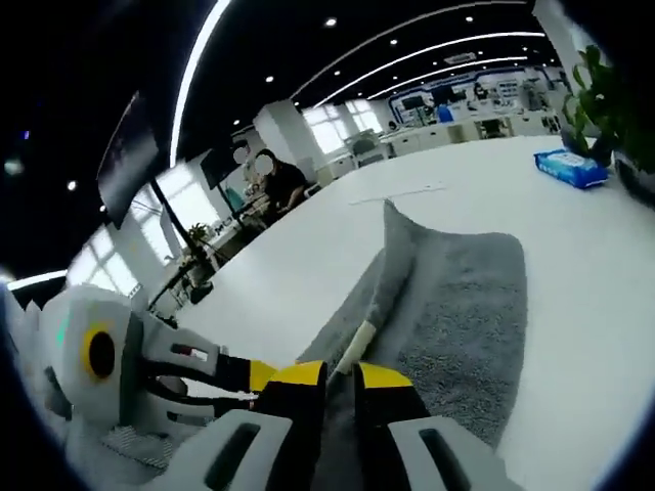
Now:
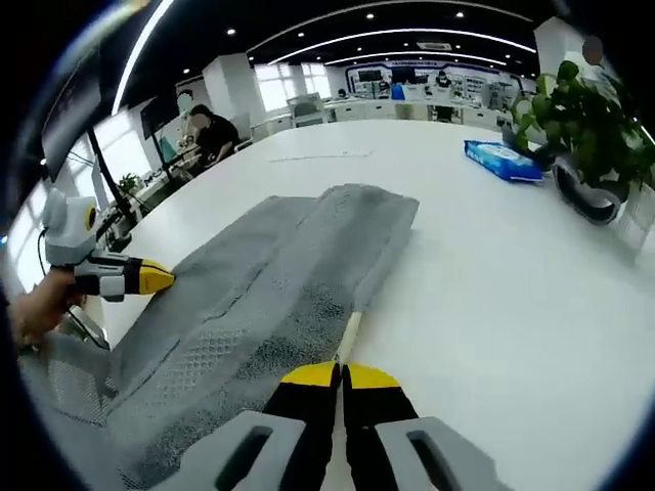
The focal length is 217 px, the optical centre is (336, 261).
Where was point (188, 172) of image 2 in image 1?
[261, 220]
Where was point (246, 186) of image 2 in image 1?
[332, 232]
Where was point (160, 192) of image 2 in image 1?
[234, 240]
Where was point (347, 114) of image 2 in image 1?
[404, 145]
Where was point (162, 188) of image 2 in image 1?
[235, 236]
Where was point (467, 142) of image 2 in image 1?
[537, 156]
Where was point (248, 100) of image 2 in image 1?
[305, 145]
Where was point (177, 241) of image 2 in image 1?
[267, 291]
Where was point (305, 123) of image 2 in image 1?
[367, 160]
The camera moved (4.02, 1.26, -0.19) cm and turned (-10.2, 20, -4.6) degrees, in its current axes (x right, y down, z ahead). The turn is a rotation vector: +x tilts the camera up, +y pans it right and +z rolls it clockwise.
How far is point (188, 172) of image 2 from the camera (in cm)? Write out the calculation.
In image 1: (261, 220)
Lens distortion: too large to triangulate
Depth by eye: about 163.3 cm
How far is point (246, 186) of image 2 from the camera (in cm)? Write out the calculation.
In image 1: (332, 232)
Lens distortion: too large to triangulate
Depth by eye: about 43.1 cm
